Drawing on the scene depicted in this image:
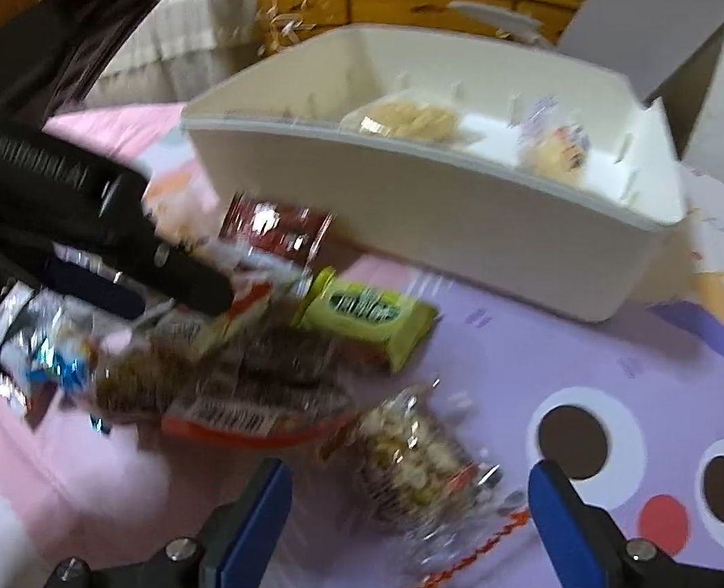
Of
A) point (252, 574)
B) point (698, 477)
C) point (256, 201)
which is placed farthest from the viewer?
point (256, 201)

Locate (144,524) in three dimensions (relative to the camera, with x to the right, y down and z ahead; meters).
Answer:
(-0.112, 0.107, 0.162)

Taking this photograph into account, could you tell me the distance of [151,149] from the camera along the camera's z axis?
1.387 feet

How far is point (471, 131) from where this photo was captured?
368 mm

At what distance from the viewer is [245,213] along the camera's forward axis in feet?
0.868

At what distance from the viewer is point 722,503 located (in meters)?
0.134

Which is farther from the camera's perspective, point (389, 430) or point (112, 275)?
point (112, 275)

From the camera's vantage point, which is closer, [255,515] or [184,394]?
[255,515]

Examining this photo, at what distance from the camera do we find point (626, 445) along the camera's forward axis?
167mm

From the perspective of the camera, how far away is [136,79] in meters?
1.411

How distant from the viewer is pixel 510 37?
95.6cm

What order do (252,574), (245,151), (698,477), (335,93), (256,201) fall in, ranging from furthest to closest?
1. (335,93)
2. (256,201)
3. (245,151)
4. (698,477)
5. (252,574)

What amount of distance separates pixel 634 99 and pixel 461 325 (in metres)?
0.281

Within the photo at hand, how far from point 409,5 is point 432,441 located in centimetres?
125.4

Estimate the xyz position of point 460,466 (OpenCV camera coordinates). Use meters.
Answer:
(0.037, 0.065, 0.144)

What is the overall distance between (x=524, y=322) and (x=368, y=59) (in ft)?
1.100

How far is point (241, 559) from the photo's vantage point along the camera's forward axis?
0.072 metres

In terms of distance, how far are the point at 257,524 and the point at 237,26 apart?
5.263ft

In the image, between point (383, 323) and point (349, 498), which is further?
point (383, 323)

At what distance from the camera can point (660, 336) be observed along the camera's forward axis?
207 millimetres

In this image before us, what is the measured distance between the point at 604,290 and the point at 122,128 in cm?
100.4

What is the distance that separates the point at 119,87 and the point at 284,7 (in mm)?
881

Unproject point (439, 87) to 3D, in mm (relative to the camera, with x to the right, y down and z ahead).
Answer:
(73, -215, 387)
